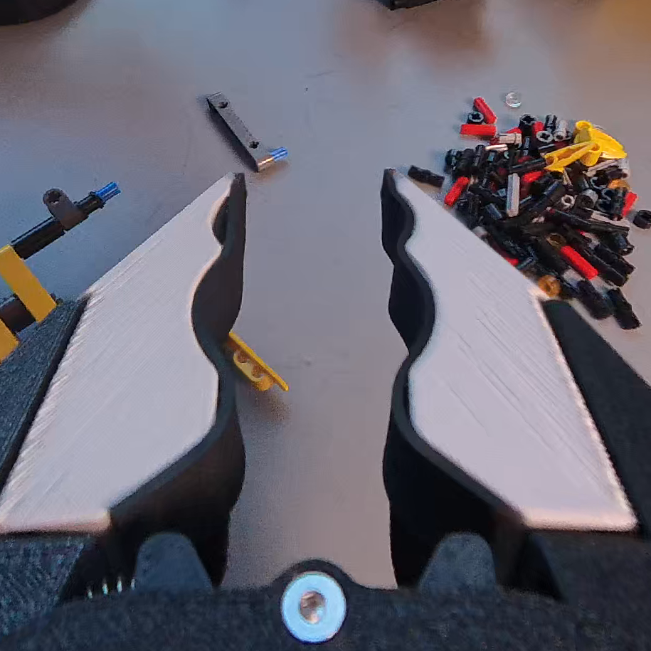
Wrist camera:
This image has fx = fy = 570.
depth to the spot at pixel (462, 163): 24 centimeters
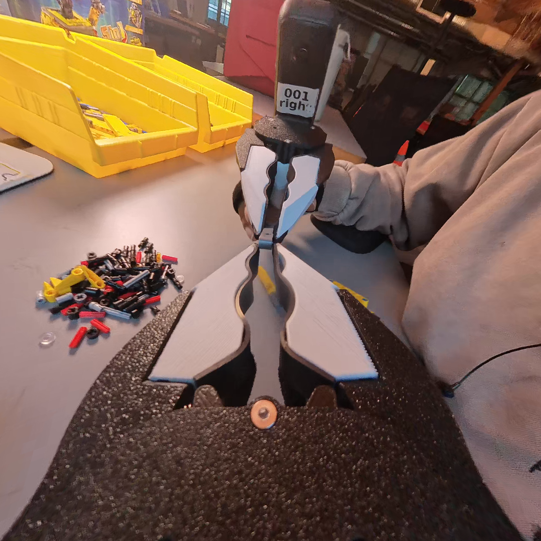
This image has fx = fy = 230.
depth to the spot at pixel (458, 241): 24 centimeters
